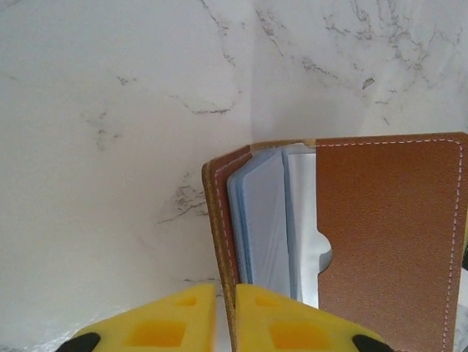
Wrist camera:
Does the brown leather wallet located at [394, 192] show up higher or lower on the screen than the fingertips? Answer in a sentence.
In the picture, the brown leather wallet located at [394, 192] appears higher than the fingertips.
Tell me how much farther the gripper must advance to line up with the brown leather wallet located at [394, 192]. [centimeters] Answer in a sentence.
The forward offset of the brown leather wallet located at [394, 192] from the gripper's fingertips along the gripper's pointing direction is 4.6 cm.
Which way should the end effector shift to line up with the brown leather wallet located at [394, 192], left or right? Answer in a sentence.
To center on the brown leather wallet located at [394, 192], the arm must translate right.
